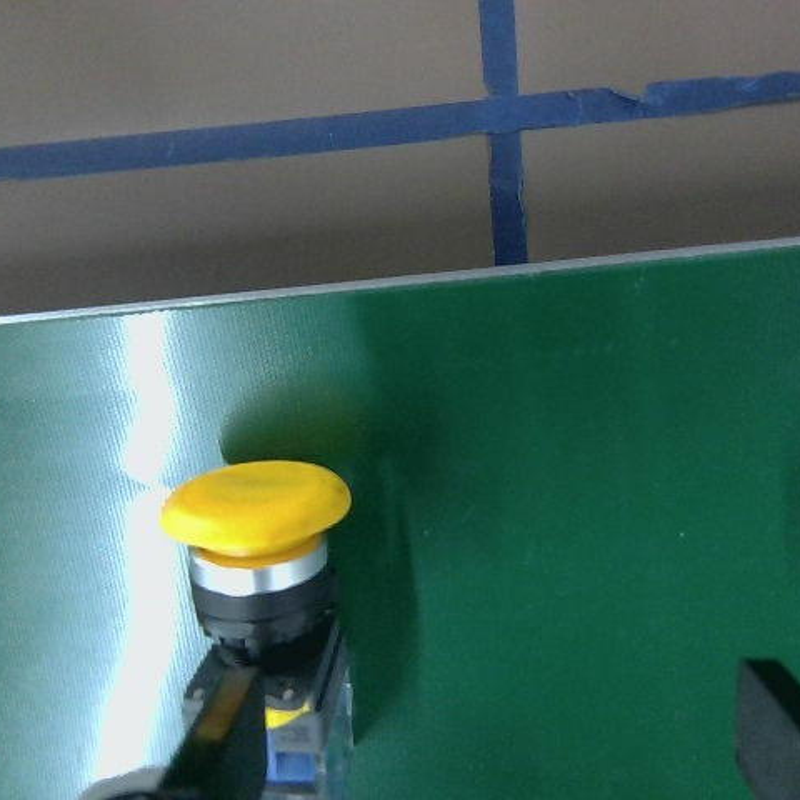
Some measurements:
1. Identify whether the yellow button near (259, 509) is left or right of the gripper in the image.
Looks like left.
